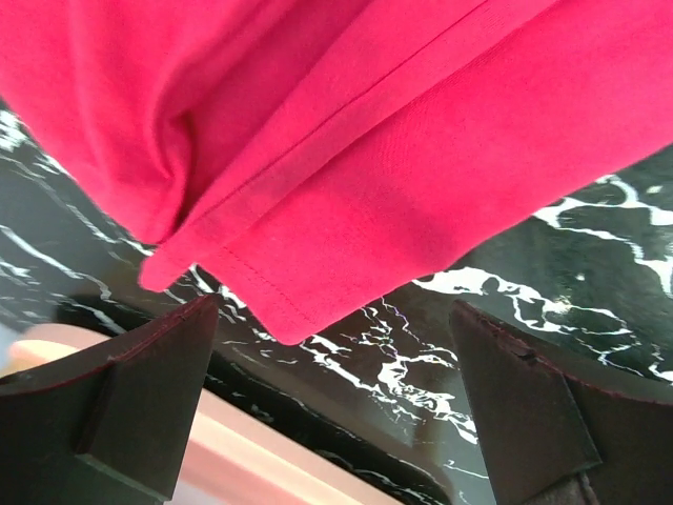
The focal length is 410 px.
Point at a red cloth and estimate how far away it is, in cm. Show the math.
Pixel: (319, 152)
Endpoints: (69, 171), (614, 171)
Apparent size = 614 - 69 = 545 px
Actual size ≈ 18.6 cm
Distance = focal length × actual size / apparent size = 410 × 18.6 / 545 = 14.0 cm
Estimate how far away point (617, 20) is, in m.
0.094
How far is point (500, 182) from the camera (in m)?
0.126
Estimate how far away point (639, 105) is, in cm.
10.3
